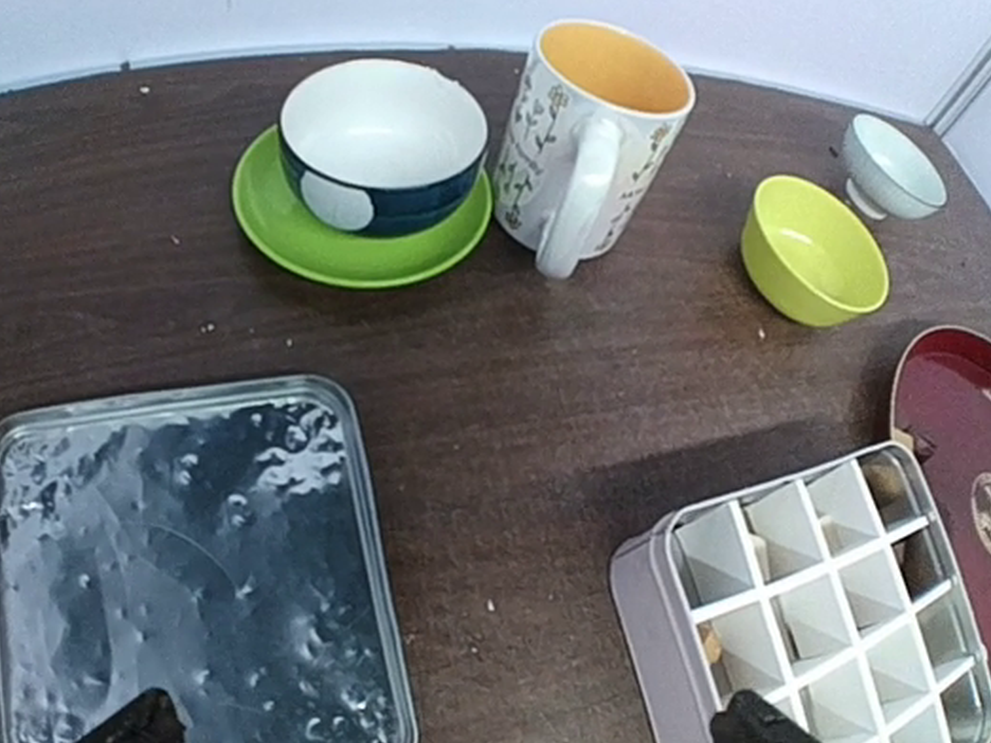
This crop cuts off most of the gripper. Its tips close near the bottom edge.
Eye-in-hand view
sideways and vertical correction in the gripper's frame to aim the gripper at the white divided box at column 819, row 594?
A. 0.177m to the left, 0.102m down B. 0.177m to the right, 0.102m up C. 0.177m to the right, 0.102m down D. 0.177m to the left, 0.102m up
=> C. 0.177m to the right, 0.102m down
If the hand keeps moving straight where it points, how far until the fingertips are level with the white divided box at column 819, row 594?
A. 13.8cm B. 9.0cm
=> A. 13.8cm
